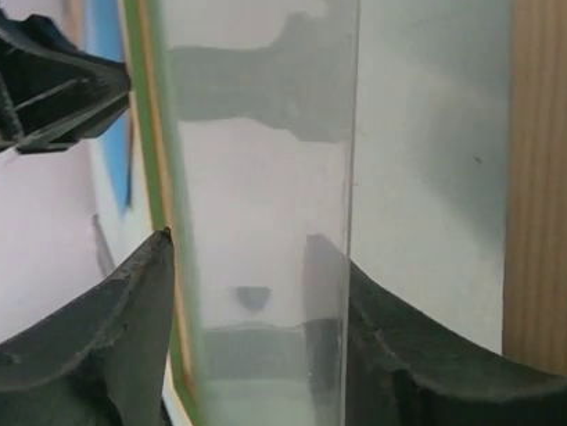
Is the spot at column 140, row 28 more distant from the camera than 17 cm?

yes

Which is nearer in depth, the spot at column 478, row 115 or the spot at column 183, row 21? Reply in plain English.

Going with the spot at column 478, row 115.

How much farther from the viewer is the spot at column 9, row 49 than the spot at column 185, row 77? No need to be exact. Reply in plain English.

by 6 cm

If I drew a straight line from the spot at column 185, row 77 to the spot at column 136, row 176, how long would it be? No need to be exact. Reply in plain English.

They're about 22 cm apart.

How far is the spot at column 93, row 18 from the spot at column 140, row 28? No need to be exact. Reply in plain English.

It's about 24 cm.

